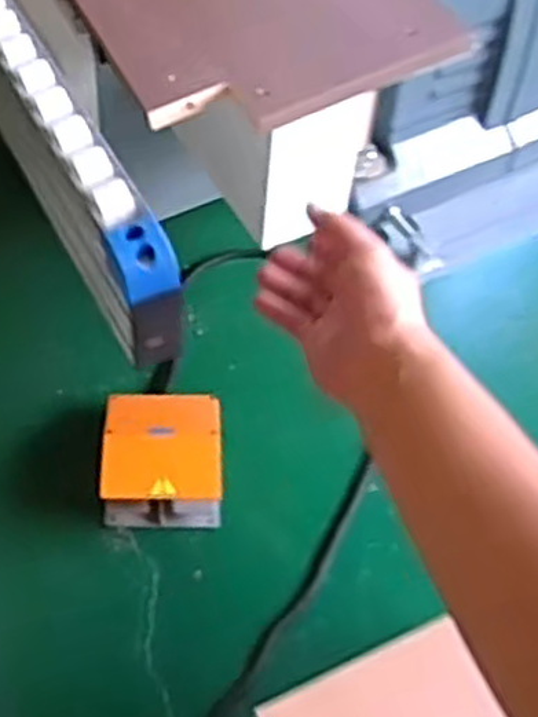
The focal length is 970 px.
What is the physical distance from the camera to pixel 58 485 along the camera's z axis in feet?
4.950

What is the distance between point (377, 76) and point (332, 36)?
0.200 ft

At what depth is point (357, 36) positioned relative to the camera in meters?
0.762

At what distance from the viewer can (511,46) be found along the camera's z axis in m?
1.048

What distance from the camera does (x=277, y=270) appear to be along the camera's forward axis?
65.4 cm

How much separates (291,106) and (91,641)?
0.925 metres

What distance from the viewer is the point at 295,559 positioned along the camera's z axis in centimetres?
144.9

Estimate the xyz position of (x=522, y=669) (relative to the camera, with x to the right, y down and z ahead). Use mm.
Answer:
(100, 124, 431)

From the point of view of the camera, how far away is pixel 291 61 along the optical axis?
75.6cm

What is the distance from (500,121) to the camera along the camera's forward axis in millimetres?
1118

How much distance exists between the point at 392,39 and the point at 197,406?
85.3 cm

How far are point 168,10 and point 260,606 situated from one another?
2.945 ft

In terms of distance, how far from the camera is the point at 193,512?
57.76 inches

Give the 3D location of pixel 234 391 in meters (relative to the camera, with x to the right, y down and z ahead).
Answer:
(-0.059, 0.051, 1.607)

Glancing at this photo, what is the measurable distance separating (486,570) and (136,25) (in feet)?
1.698

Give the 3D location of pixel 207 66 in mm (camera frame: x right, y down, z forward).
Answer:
(-49, -231, 753)

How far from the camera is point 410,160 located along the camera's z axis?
109.9 centimetres
